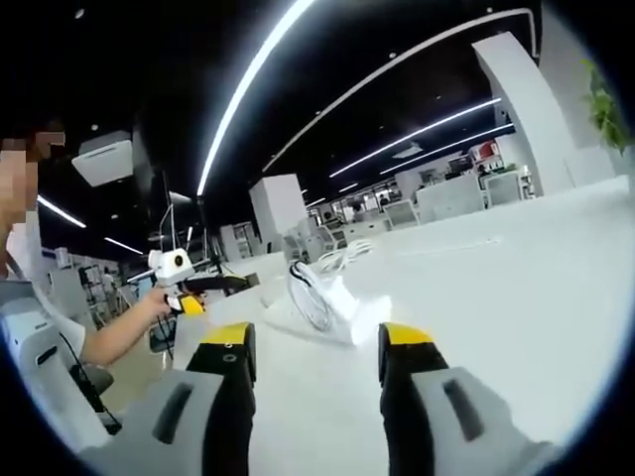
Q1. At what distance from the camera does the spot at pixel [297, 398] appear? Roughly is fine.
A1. About 15 centimeters

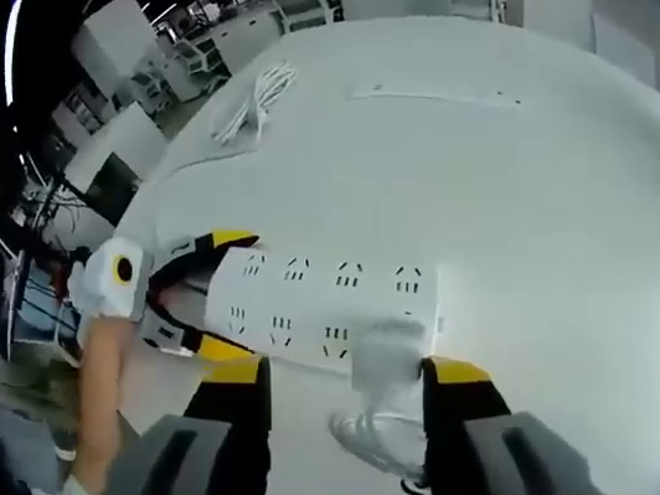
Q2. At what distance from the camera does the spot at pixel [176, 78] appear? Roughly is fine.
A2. About 252 centimeters

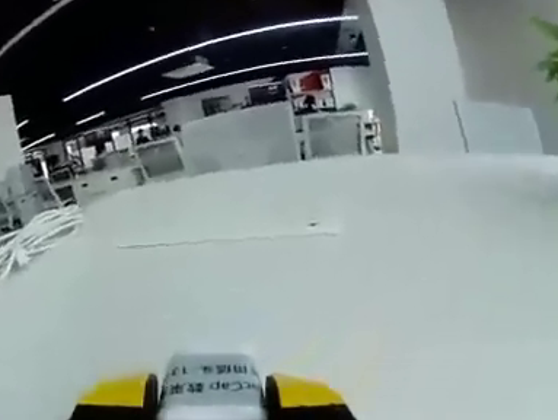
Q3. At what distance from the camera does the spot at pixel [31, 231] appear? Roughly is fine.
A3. About 37 centimeters

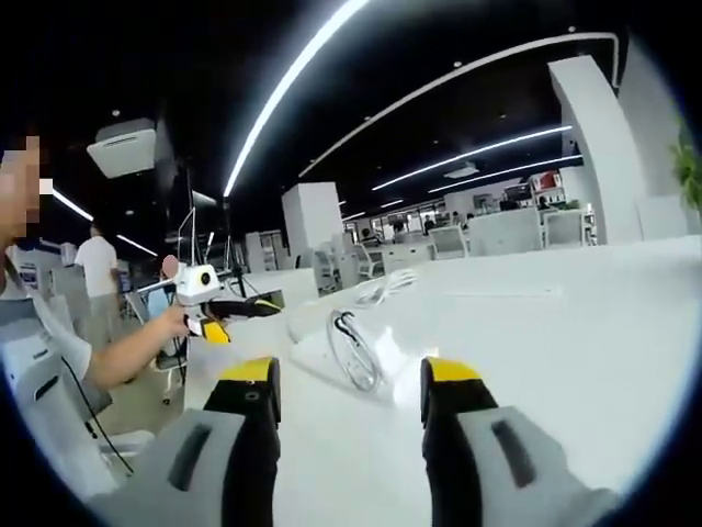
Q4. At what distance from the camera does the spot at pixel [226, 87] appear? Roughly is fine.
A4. About 173 centimeters

